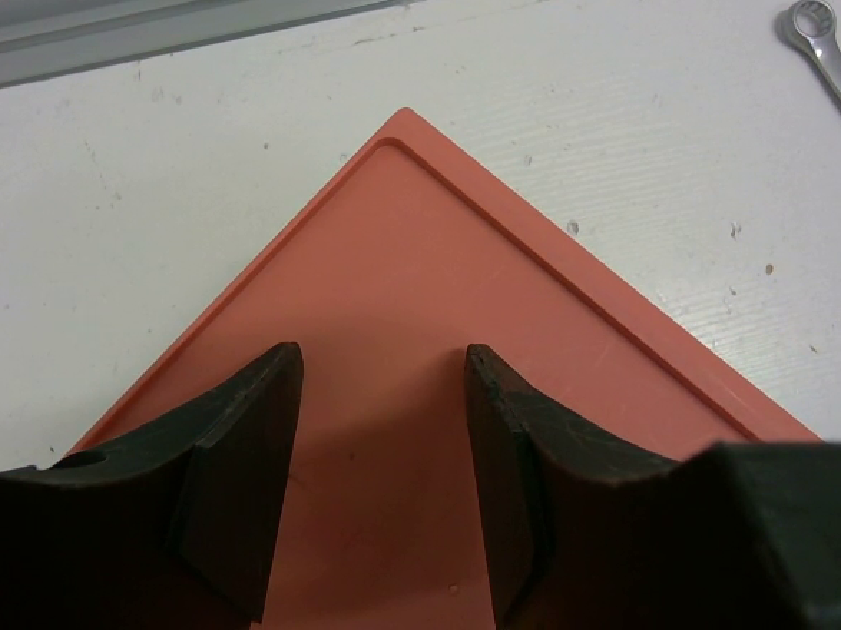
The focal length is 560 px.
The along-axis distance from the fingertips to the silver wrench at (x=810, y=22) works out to 26 cm.
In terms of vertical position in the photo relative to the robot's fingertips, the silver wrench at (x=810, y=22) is further up.
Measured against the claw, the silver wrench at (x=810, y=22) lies right.
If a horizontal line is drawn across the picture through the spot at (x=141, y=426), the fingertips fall above it.
